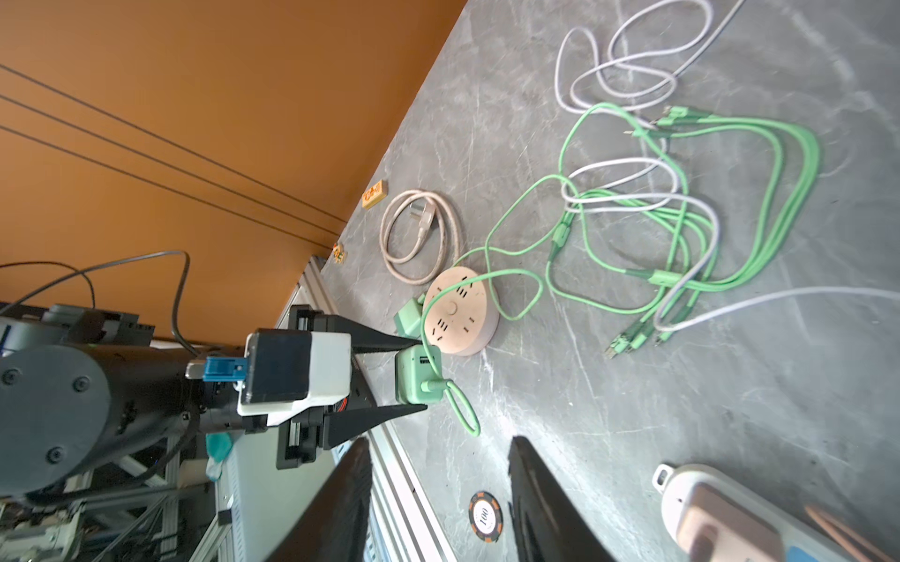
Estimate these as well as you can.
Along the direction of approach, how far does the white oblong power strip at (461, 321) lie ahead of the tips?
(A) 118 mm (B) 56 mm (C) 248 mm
(C)
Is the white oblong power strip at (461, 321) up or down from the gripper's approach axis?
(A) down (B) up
(A)
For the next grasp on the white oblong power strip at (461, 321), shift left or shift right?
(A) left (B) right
(B)
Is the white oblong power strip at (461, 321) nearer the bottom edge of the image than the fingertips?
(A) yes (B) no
(B)
